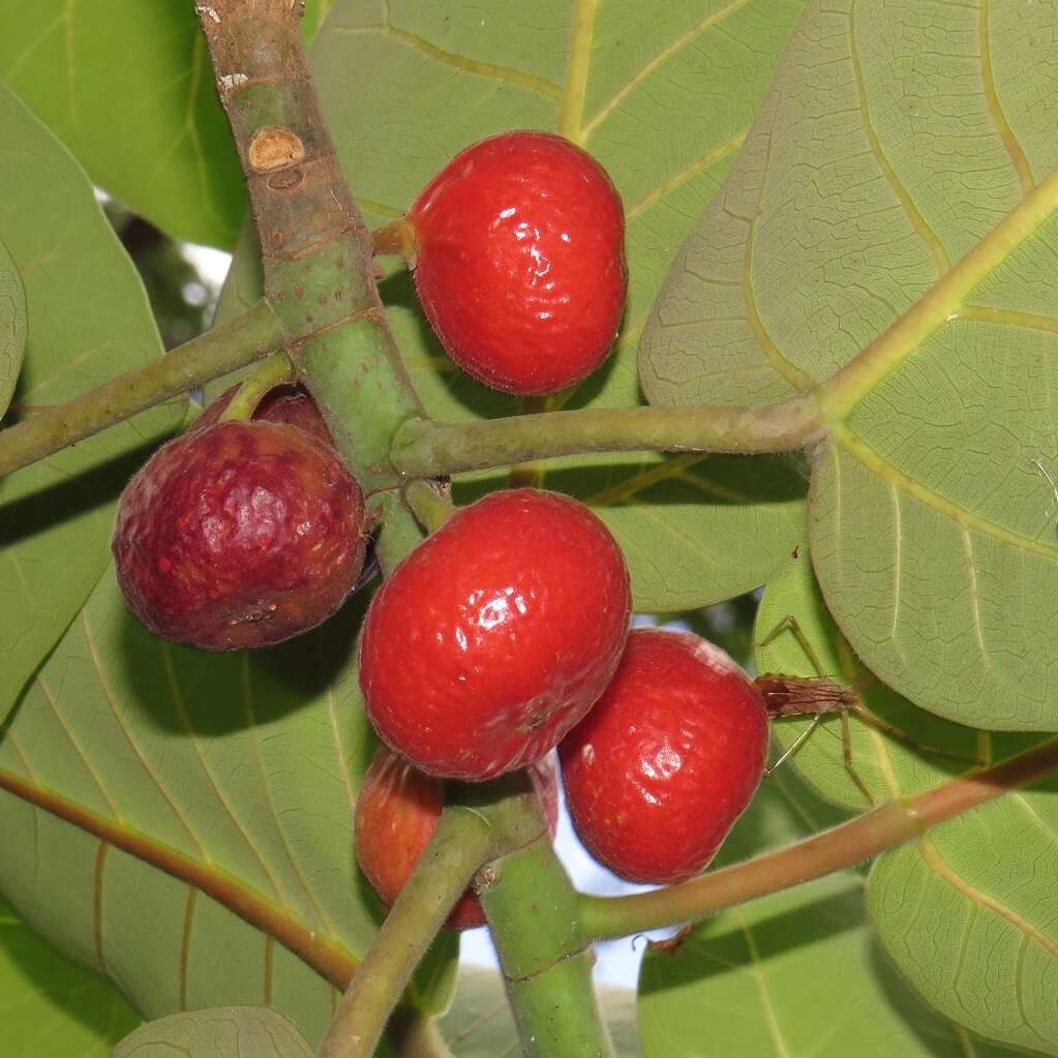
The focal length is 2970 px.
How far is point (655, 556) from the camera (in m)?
0.257
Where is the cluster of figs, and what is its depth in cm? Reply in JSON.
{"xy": [480, 577], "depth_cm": 20.2}
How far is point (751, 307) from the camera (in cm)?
22.2
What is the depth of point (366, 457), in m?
0.218
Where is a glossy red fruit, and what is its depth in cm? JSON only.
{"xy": [494, 635], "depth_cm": 20.2}
